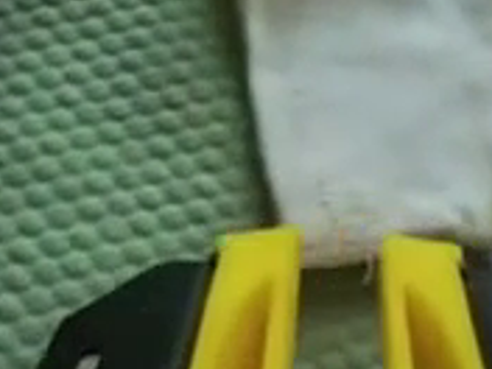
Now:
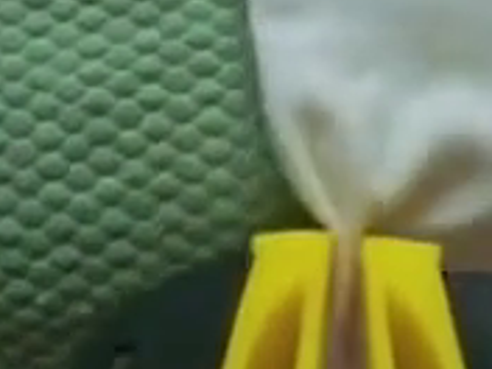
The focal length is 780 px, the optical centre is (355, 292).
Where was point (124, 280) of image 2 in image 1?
out of view
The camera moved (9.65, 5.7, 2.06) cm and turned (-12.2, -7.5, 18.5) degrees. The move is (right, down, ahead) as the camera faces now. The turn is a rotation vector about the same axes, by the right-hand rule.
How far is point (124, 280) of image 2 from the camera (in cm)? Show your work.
Same point in image 1: out of view, so can't triangulate
Depth ~ 20.9 cm
